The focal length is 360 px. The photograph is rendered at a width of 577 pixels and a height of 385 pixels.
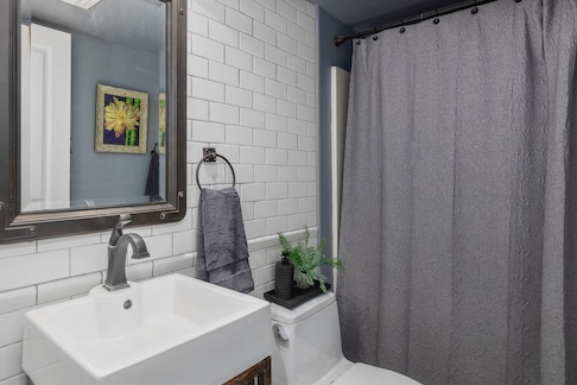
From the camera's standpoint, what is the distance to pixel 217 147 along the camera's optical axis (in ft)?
4.74

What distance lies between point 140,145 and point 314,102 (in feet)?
3.52

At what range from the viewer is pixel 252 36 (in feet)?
5.29

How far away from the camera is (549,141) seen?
4.91ft

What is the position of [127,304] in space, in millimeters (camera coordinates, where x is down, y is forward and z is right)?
(341, 1050, -490)

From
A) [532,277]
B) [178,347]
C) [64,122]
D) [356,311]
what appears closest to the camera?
[178,347]

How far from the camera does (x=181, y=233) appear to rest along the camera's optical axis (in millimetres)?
1314

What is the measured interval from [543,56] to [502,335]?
1197 mm

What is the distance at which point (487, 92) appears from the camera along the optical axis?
1.68 metres

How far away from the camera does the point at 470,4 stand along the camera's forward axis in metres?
1.69

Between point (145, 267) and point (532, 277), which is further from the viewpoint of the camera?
point (532, 277)

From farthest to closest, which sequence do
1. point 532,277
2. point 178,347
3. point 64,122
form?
point 532,277
point 64,122
point 178,347

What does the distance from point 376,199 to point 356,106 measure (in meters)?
0.54

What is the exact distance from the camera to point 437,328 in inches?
69.6

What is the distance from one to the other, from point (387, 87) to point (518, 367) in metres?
1.44

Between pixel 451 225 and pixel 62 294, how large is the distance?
1612mm

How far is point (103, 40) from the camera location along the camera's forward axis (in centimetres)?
112

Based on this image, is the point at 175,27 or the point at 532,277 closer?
the point at 175,27

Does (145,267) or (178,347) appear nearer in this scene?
(178,347)

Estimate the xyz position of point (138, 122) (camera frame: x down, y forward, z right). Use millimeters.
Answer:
(-236, 1200, -513)

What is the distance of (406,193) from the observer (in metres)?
1.89

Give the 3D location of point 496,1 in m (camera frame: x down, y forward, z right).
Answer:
(-0.84, 1.67, 0.92)

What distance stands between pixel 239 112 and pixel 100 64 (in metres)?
0.58
